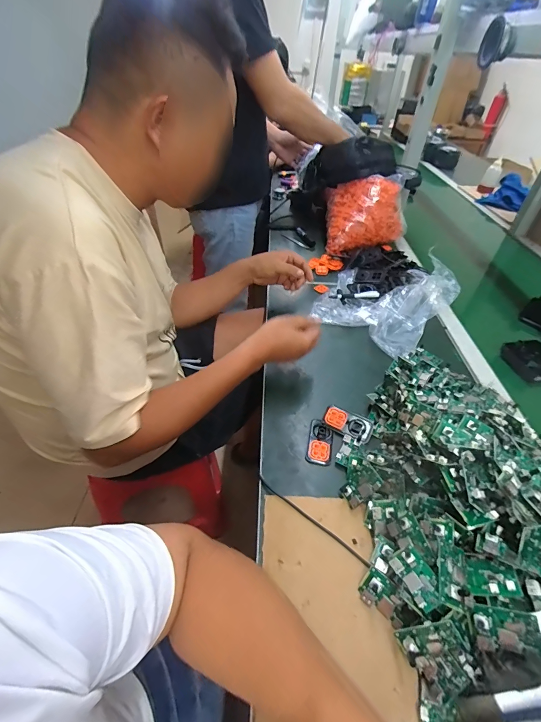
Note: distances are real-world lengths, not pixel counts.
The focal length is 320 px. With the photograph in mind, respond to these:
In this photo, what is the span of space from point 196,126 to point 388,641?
641 millimetres

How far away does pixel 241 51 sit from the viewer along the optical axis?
0.422 meters

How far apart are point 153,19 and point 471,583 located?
678mm

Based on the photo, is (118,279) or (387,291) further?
(387,291)

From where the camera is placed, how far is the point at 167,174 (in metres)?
0.480

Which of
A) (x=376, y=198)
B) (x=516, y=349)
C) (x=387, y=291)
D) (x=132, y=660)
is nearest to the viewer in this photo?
(x=132, y=660)

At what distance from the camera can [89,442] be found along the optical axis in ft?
1.374

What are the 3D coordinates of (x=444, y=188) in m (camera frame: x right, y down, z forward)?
(0.943, -0.933, 1.755)

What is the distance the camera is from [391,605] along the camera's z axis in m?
0.341

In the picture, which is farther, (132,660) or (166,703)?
(166,703)

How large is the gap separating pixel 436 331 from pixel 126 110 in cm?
66.5

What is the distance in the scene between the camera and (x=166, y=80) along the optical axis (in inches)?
15.29

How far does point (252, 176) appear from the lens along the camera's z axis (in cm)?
97.8

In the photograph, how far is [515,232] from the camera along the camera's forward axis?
3.686 ft

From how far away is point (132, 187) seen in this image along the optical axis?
463mm

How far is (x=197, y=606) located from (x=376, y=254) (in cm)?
83.1

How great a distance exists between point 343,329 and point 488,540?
0.449 metres

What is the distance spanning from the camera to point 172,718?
383 mm

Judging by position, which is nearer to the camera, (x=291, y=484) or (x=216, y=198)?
(x=291, y=484)

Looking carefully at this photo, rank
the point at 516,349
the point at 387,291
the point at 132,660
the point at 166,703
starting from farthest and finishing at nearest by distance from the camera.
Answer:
1. the point at 387,291
2. the point at 516,349
3. the point at 166,703
4. the point at 132,660

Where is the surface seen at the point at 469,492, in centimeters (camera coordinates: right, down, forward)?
(21.2, 14.0, 34.5)

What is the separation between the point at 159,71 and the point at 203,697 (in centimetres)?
76.0

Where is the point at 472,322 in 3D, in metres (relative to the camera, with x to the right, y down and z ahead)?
(0.821, -0.156, 1.318)
